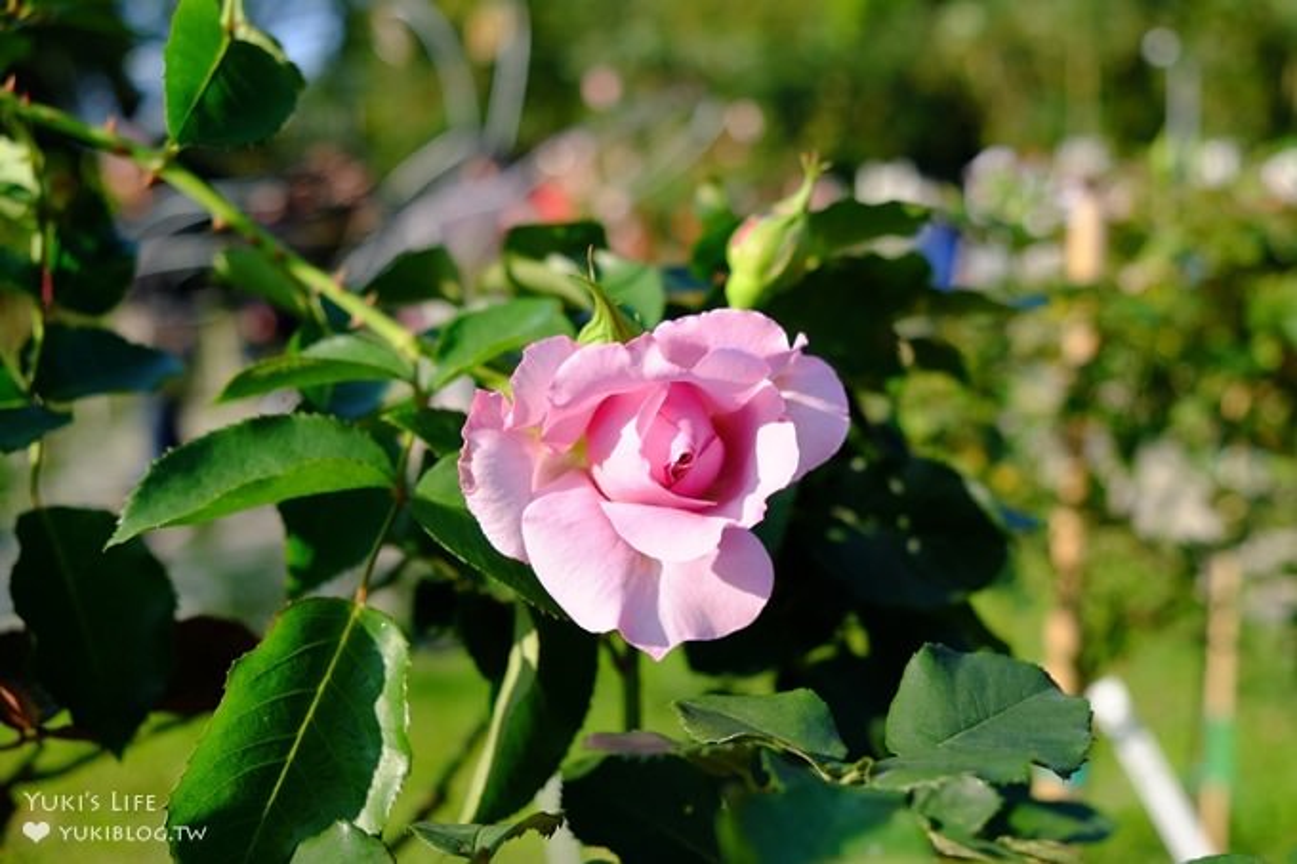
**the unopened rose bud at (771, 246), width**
0.8 in or so.

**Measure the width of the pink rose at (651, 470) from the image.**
Looks like 2.9 in.

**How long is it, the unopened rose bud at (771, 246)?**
Somewhere around 1.6 in.

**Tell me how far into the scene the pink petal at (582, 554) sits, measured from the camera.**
Maybe 15.6 in.

